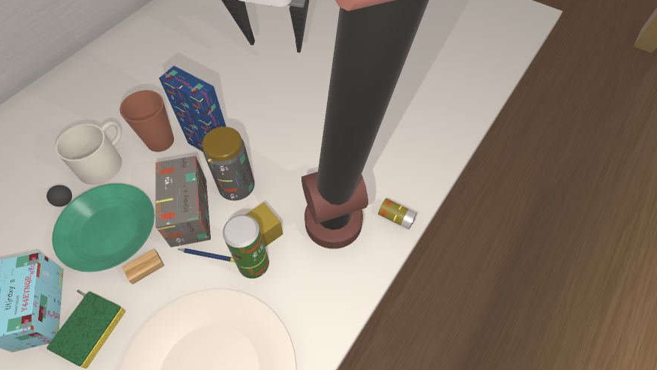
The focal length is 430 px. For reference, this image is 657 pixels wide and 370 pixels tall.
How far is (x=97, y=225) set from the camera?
775 mm

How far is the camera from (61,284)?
0.72 m

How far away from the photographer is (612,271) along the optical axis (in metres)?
0.59

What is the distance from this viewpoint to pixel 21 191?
2.685 ft

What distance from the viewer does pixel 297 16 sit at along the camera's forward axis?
0.71 metres

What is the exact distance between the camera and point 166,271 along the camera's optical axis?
73.3 centimetres

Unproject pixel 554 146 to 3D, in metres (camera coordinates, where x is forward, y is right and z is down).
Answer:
(1.709, 0.890, -0.151)

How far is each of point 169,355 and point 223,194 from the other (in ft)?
0.92

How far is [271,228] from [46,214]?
42.9 centimetres

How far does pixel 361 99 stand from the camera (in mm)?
375

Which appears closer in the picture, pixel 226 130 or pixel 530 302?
pixel 226 130

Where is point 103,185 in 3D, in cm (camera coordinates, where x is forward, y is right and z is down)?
(79.8, -41.5, 0.0)

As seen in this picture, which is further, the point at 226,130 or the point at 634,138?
the point at 634,138

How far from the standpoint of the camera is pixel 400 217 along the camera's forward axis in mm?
755

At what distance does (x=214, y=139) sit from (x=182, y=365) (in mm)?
352

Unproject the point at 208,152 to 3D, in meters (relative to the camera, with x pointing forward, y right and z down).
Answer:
(0.692, -0.192, -0.052)

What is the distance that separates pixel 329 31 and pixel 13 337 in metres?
0.87

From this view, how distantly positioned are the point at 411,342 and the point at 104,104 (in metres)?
1.05

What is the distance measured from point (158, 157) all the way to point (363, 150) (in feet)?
1.75

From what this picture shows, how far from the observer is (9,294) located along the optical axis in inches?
24.97
